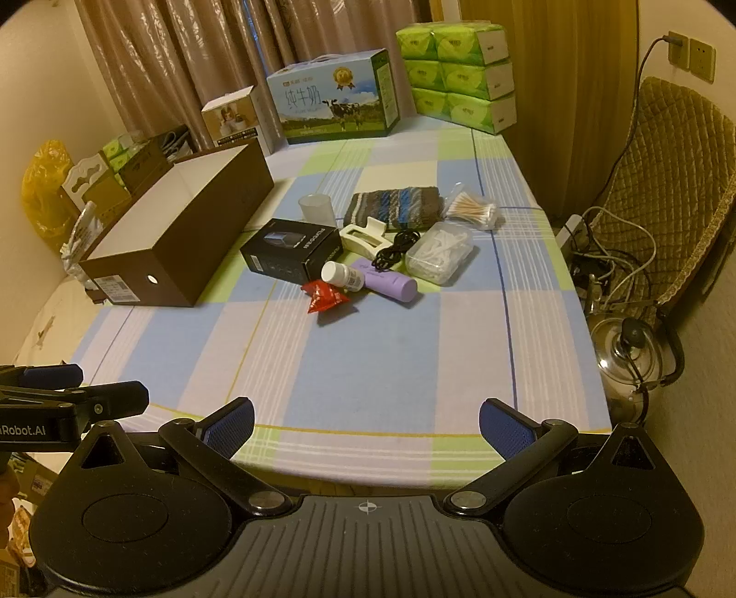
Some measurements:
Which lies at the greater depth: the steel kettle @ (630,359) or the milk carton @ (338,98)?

milk carton

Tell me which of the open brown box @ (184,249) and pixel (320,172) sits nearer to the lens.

open brown box @ (184,249)

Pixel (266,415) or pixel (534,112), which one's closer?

pixel (266,415)

